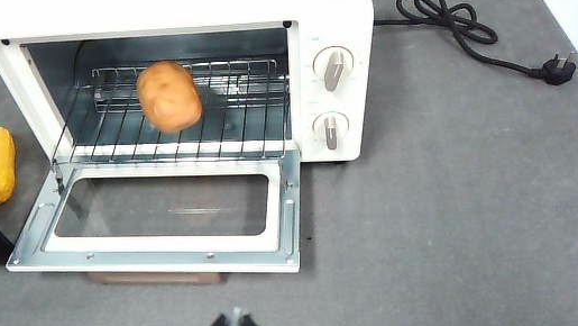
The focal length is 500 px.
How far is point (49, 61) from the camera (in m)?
0.539
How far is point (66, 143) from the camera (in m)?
0.579
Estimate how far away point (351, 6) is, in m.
0.429
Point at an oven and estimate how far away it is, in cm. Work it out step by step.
Location: (137, 198)
Edge pixels: (38, 141), (362, 123)
Size in pixels = √((362 − 38)² + (141 − 123)²) = 324 px
Actual size ≈ 36.0 cm
Depth = focal length × actual size / size in pixels = 500 × 36.0 / 324 = 55.6 cm
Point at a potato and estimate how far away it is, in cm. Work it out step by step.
Location: (170, 100)
Edge pixels: (157, 62), (180, 130)
Size in pixels = √((180 − 157)² + (130 − 62)²) = 72 px
Actual size ≈ 7.2 cm
Depth = focal length × actual size / size in pixels = 500 × 7.2 / 72 = 50.0 cm
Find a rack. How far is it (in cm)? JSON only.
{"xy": [242, 125], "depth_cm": 61.4}
